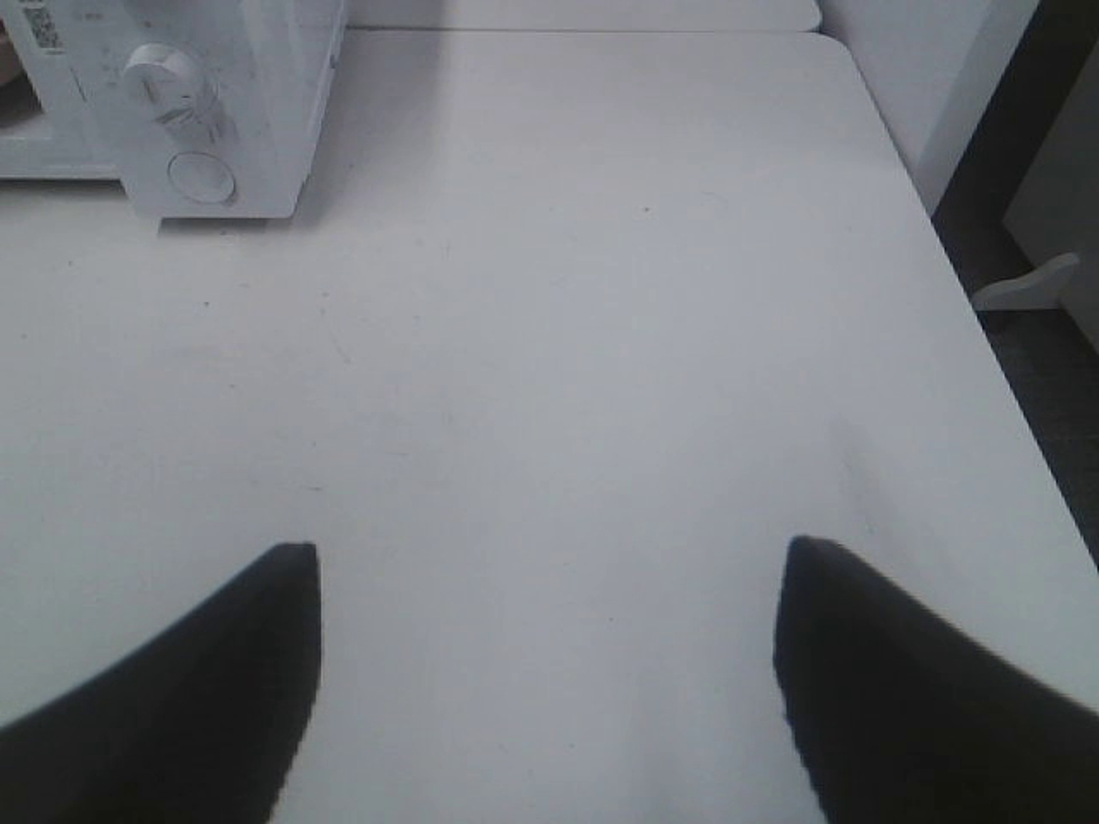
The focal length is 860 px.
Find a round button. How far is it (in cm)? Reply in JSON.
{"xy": [200, 175], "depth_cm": 48.9}
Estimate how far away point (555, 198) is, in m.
0.562
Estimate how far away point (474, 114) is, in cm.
61.9
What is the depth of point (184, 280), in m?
0.504
